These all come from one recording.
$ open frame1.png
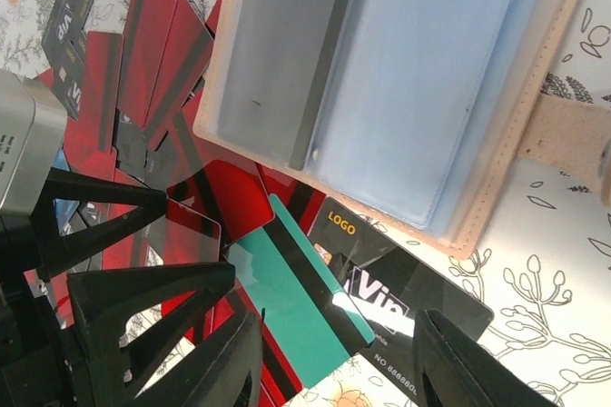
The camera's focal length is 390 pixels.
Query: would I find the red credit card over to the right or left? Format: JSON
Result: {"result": "left"}
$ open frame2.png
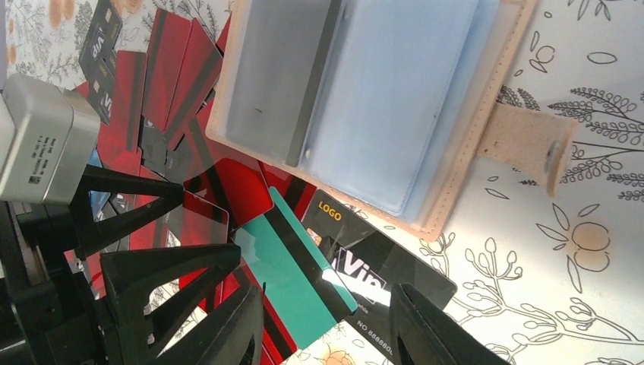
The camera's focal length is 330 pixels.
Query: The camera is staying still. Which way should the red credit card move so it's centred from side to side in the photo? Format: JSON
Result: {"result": "right"}
